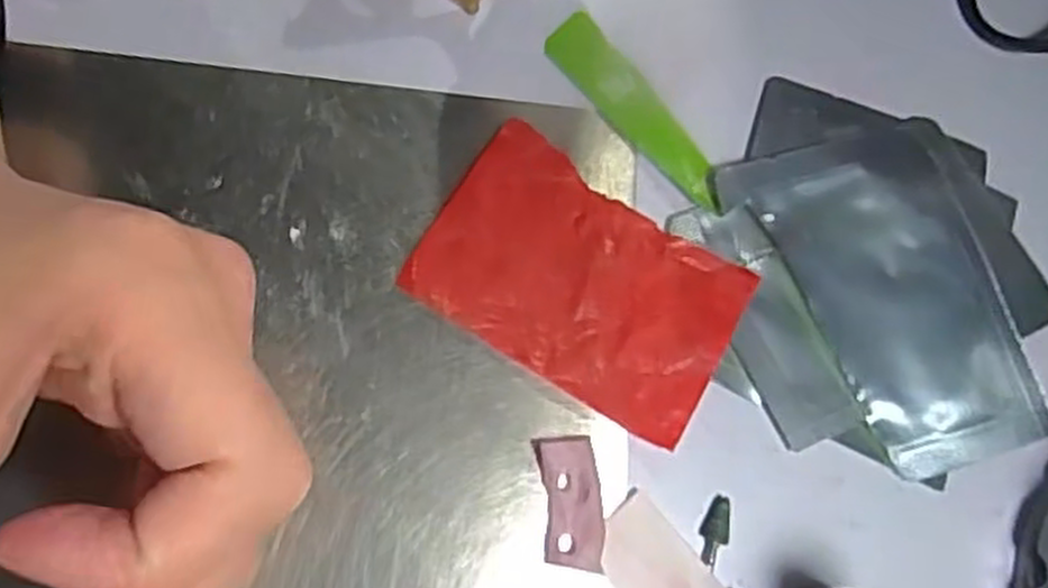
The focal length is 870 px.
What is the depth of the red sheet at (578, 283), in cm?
23.4
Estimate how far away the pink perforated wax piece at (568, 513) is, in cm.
21.4
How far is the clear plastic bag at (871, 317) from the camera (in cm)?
23.2
